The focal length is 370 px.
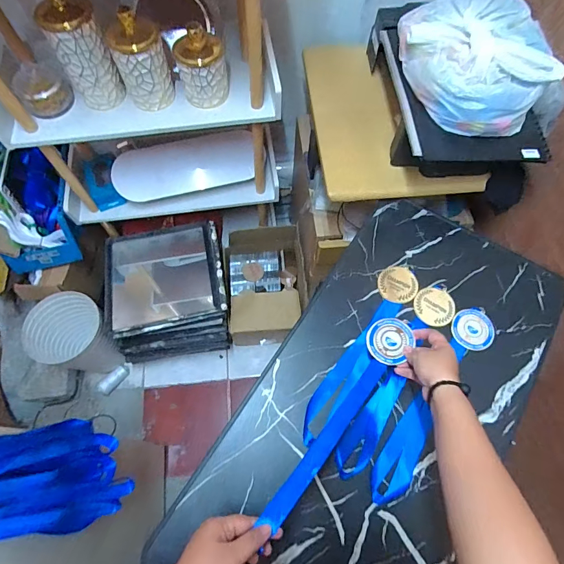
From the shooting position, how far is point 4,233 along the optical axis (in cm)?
107.0

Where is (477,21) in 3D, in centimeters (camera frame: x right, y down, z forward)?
(32.7, -43.5, 62.4)

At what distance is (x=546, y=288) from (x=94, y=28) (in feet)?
3.33

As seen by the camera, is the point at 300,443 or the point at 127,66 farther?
the point at 127,66

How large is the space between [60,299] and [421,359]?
1.08 metres

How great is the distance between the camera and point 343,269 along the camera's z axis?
73.1 cm

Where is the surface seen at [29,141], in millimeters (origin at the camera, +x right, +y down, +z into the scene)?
(-585, -324, 866)

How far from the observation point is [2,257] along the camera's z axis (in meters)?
1.07

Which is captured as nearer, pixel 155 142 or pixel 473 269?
pixel 473 269

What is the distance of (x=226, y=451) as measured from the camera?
60.1 centimetres

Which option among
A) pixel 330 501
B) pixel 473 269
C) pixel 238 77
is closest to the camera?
pixel 330 501

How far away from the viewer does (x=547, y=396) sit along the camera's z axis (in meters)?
0.82

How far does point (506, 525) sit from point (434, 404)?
154 mm

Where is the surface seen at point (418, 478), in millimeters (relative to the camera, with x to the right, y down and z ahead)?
(215, 310, 588)

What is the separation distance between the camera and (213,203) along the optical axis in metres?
1.34

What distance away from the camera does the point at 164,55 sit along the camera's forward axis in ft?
2.62

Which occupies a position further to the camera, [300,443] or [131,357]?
[131,357]

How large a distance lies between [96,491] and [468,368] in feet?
2.29

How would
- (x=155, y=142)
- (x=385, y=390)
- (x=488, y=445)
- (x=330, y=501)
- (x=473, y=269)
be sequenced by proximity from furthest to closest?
1. (x=155, y=142)
2. (x=473, y=269)
3. (x=385, y=390)
4. (x=330, y=501)
5. (x=488, y=445)

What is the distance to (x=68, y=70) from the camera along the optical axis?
792mm

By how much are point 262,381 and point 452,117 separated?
0.56 meters

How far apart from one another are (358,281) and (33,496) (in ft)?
2.03

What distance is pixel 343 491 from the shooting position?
577mm
